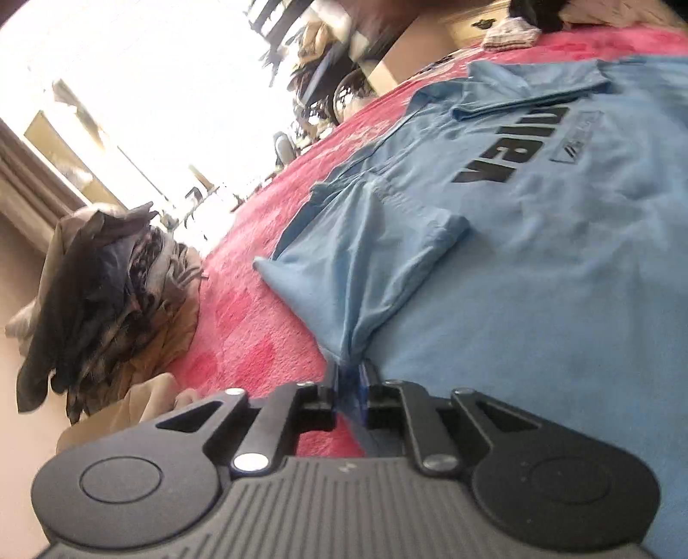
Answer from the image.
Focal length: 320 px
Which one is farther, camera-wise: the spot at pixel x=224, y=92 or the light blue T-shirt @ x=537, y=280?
the spot at pixel x=224, y=92
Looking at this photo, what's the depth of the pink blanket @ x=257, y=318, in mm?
263 mm
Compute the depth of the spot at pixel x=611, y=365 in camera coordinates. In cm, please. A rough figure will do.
9 cm
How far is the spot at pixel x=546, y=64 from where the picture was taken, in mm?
271 mm
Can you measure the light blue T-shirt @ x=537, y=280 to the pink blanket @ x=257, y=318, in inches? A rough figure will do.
8 in
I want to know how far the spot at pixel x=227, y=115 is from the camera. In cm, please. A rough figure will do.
254 cm
